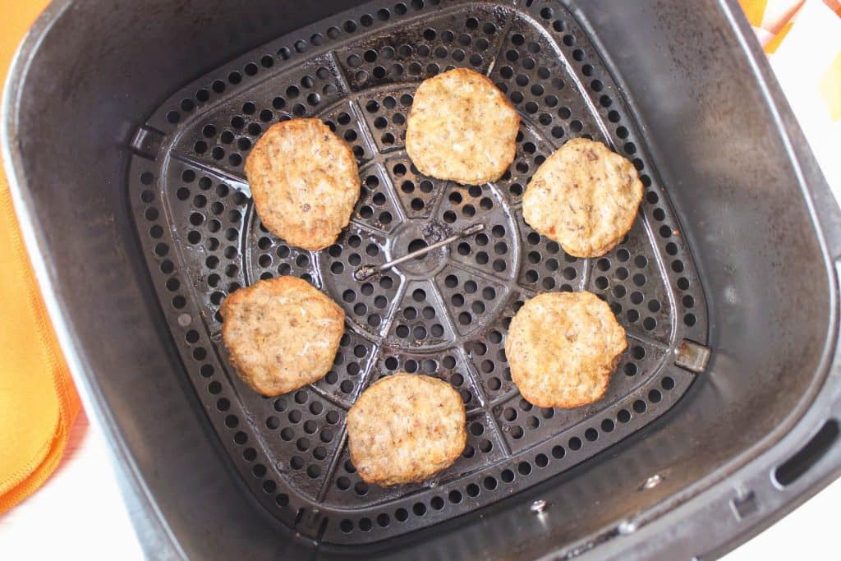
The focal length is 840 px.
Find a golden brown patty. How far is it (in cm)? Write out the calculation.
Location: (303, 182)
Edges: (287, 121), (321, 248)
Apparent size = sqrt((321 - 287)**2 + (248 - 121)**2) = 131 px
Actual size ~ 6.2 cm
Distance from the camera = focal length * actual size / apparent size = 840 * 6.2 / 131 = 39.8 cm
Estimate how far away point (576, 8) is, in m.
0.42
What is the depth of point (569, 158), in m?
0.41
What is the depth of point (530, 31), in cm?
42.1
